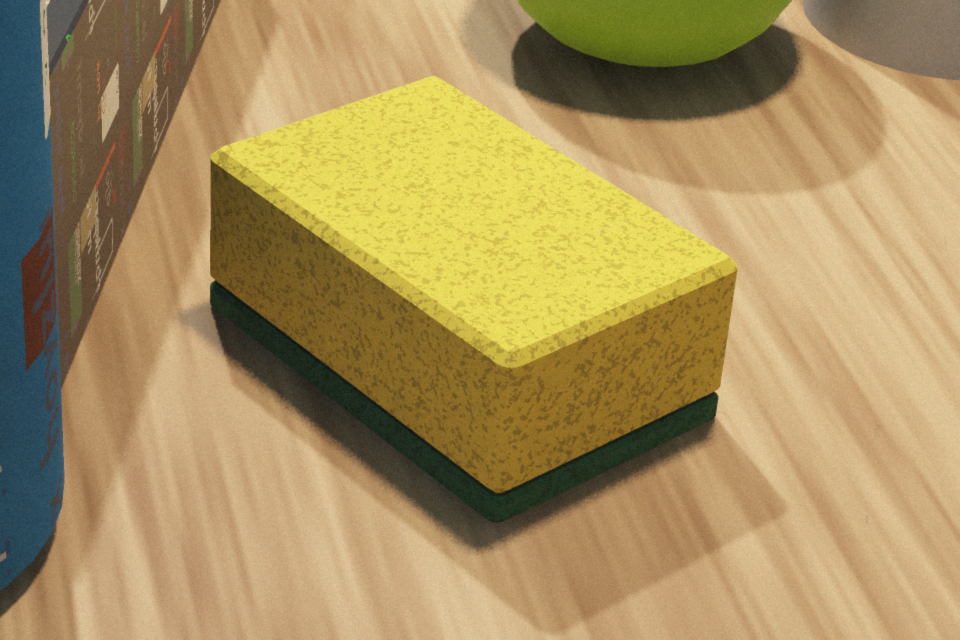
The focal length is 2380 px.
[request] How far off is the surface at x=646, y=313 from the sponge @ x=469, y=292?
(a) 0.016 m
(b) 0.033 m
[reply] b
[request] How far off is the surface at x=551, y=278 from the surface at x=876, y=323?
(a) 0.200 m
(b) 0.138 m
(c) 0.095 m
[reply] c
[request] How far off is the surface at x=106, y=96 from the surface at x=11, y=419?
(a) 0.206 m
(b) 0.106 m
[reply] b
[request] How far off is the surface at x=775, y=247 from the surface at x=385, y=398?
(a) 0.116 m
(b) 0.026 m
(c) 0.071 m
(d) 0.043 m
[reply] a
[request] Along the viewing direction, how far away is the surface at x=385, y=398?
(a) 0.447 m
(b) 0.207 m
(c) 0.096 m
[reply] a
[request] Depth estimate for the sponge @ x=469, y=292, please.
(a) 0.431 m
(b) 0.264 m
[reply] a
